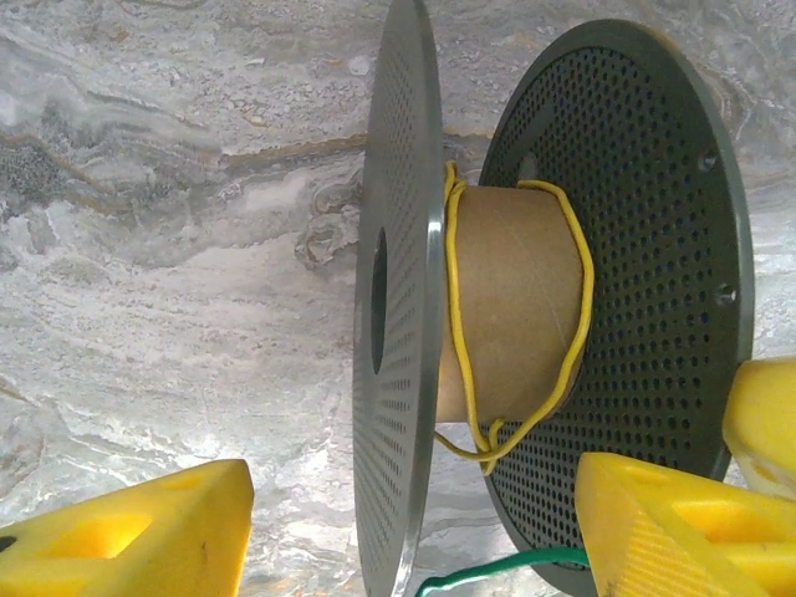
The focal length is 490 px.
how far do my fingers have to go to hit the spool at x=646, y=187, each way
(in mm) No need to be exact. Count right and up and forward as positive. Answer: +63, +43, +63
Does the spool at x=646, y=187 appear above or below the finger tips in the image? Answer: above
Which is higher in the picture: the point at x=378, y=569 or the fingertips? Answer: the fingertips
